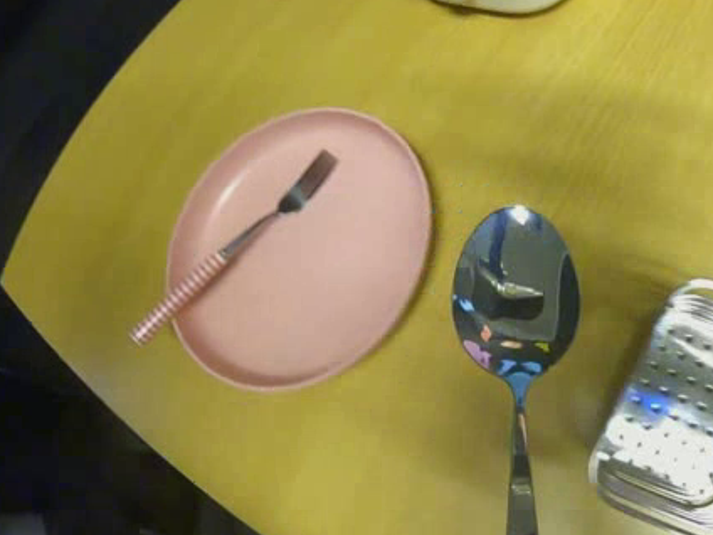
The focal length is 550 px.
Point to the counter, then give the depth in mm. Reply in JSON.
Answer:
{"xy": [651, 148], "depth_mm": 292}

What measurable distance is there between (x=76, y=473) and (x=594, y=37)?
98.2 cm

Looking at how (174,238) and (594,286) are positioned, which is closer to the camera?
(594,286)

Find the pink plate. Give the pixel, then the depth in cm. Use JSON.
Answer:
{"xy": [357, 283], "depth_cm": 34.1}

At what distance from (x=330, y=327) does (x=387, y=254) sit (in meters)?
0.061

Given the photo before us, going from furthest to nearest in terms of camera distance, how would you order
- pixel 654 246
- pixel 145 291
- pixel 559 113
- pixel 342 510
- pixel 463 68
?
pixel 145 291
pixel 463 68
pixel 559 113
pixel 342 510
pixel 654 246

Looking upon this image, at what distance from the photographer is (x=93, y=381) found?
0.439 metres

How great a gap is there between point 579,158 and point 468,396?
0.176 metres

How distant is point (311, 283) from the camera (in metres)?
0.357

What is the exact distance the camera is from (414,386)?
306mm

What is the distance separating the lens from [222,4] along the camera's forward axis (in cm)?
56.5

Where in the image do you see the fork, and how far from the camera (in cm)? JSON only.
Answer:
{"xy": [234, 248], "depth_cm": 38.4}

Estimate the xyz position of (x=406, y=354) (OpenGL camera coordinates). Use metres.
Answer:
(0.028, -0.057, -0.315)

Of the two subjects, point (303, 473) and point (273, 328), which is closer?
point (303, 473)

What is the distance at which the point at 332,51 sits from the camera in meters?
0.442

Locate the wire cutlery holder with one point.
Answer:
[712, 406]

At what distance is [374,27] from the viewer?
43.3 centimetres

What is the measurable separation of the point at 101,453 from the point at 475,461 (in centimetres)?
85.3

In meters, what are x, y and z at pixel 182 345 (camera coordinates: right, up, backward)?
(-0.133, -0.060, -0.398)

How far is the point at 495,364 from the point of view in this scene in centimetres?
16.3

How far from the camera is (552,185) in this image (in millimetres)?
312
